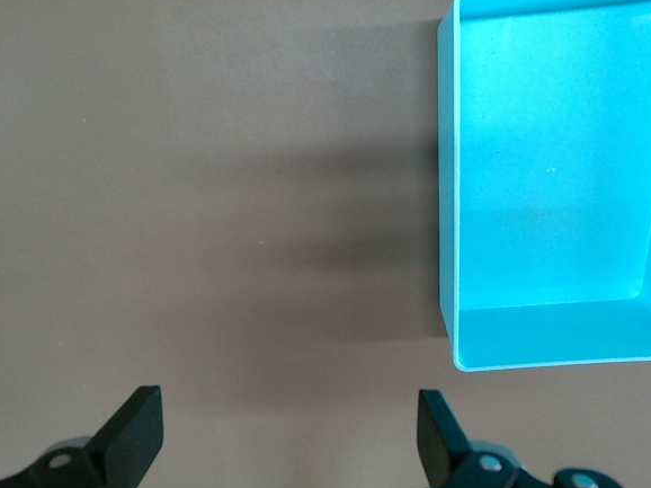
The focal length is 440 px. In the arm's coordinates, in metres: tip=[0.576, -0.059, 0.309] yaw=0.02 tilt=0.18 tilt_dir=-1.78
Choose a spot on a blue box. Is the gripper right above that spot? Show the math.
Blue box: at (559, 64)
Where the gripper would land: (320, 215)
Error right in the image ≈ 0.227 m
Error up in the image ≈ 0.143 m
Image right, in the arm's axes = (cos(yaw), sin(yaw)) = (cos(0.02), sin(0.02)) = (1.000, 0.020)
Image up, in the arm's axes = (-sin(yaw), cos(yaw)) = (-0.020, 1.000)
Move = error right × image right + error up × image up = 0.227 × (1.000, 0.020) + 0.143 × (-0.020, 1.000) = (0.224, 0.148) m
Goal = tip + move = (0.576, -0.059) + (0.224, 0.148) = (0.800, 0.089) m
Length of the move = √(0.224² + 0.148²) = 0.268 m
Lined up (within 0.02 m)? 0.268 ≥ 0.02, so no
